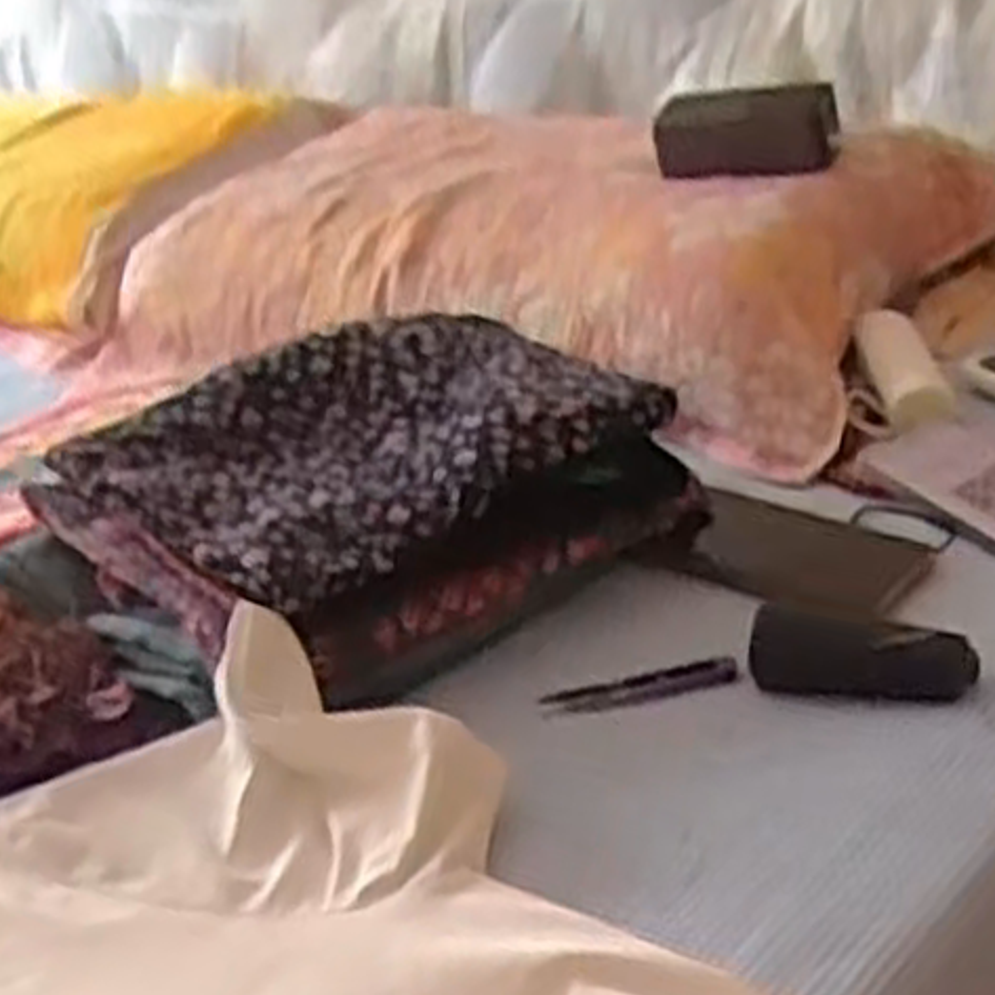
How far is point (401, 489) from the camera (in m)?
0.81
